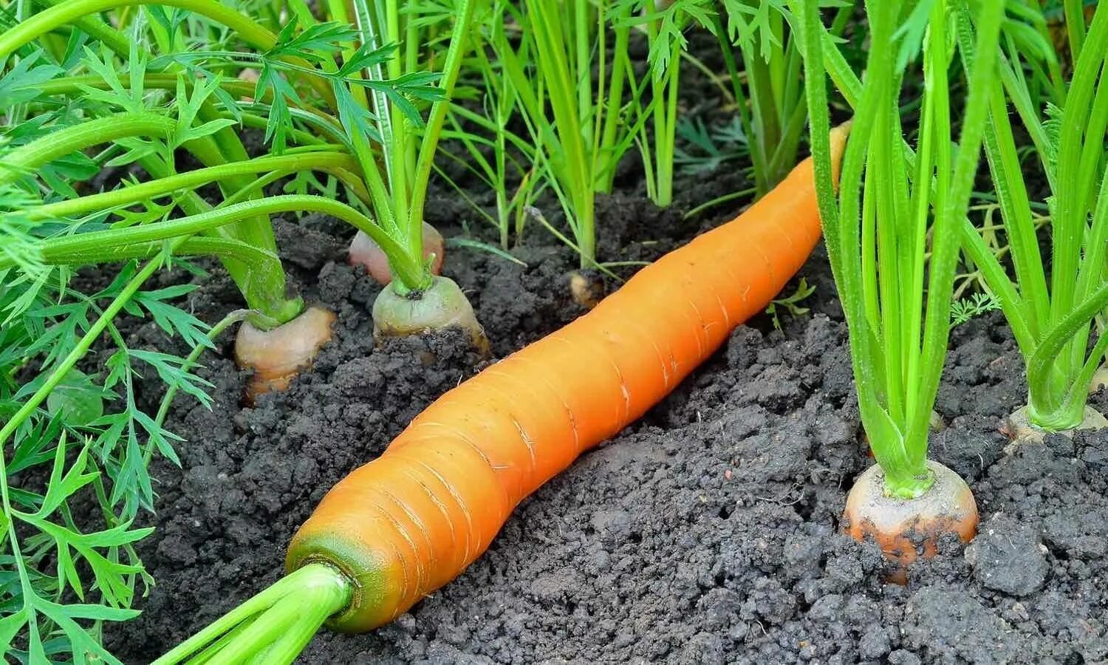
> distance from camera to the carrot root at (547, 407)?
0.413 m
> More than 0.6 m between the camera and the surface at (1040, 567)? Write 1 for yes and 0 for no.
0
> Tell me how far into the scene the surface at (569, 376) sits, measured from the camera.
0.420 m
> Calculate the distance from the surface at (1040, 567) to the surface at (406, 281).
0.171 m
> Less than 0.99 m from the camera: is that where the surface at (406, 281) is? Write 1 for yes and 0 for no.
1
> From the camera, how far is the surface at (217, 515)?
0.399 m
